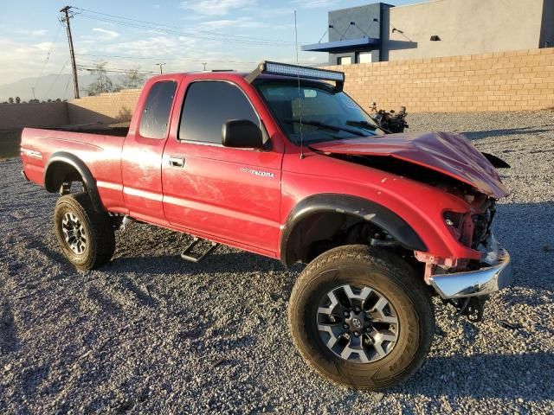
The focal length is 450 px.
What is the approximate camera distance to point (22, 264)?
5320 mm

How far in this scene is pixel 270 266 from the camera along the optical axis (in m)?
4.93

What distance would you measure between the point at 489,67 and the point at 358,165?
687 inches

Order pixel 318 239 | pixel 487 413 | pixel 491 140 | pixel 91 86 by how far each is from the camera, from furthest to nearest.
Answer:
pixel 91 86
pixel 491 140
pixel 318 239
pixel 487 413

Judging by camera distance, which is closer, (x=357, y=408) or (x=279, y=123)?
(x=357, y=408)

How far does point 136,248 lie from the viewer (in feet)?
18.6

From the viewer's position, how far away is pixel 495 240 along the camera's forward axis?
3.42 m

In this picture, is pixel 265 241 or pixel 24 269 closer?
pixel 265 241

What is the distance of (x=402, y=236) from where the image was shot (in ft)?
9.04

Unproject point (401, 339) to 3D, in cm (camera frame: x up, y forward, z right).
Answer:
(-82, 281, 77)

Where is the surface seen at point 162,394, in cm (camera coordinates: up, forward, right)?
(-121, 293, -74)

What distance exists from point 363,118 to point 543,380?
2.60 meters

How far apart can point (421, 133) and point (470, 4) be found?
26601mm

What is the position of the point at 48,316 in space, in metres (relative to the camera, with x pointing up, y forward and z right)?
(-0.96, 4.02, -2.02)

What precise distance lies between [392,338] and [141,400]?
1.63m

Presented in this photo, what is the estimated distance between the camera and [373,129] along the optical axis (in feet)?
13.9

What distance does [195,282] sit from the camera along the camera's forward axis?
15.1 ft

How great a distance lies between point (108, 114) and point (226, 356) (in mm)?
39500

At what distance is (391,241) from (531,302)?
174cm

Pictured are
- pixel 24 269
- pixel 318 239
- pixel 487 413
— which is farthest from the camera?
pixel 24 269

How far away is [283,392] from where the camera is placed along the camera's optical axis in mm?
2936

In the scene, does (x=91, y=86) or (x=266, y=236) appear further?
(x=91, y=86)

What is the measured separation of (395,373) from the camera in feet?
9.28
